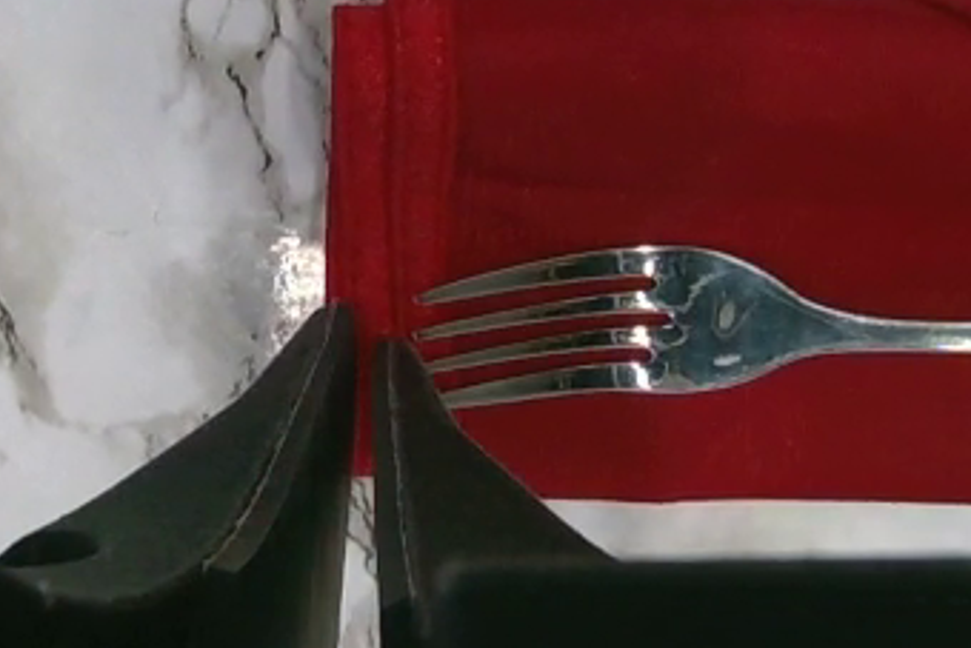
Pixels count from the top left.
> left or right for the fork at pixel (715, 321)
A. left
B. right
B.
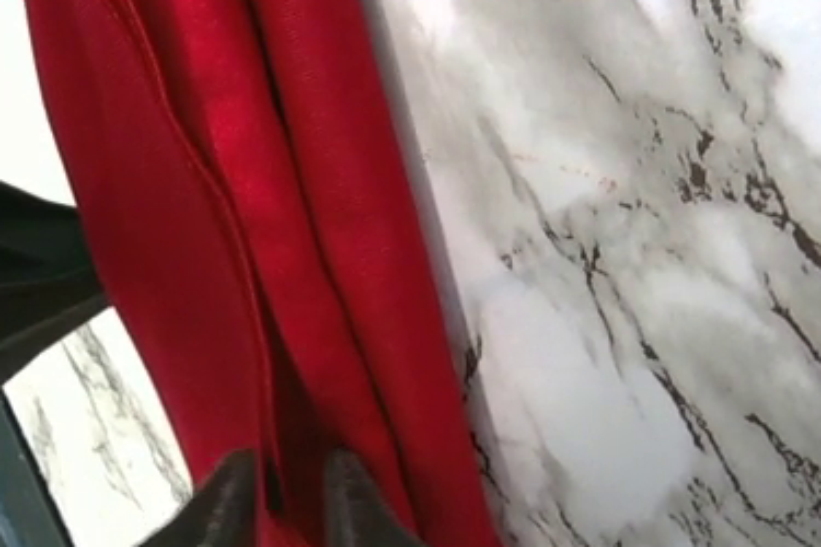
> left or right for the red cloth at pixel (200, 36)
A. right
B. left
B.
